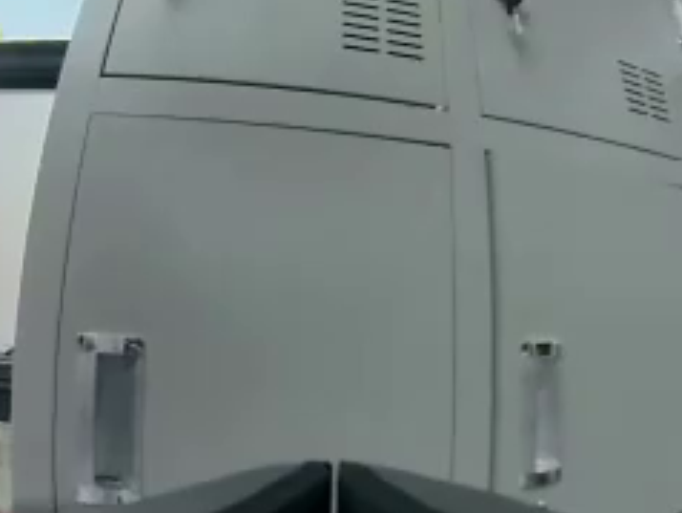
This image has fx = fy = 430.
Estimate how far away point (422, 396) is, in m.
0.276
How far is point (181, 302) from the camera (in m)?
0.259
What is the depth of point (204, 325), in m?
0.259
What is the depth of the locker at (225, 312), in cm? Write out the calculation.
Actual size ≈ 25.5 cm
Endpoints: (61, 312), (451, 312)
Size in the image = 451 - 61 = 390 px
Distance from the camera = focal length × actual size / size in the image = 430 × 25.5 / 390 = 28.1 cm
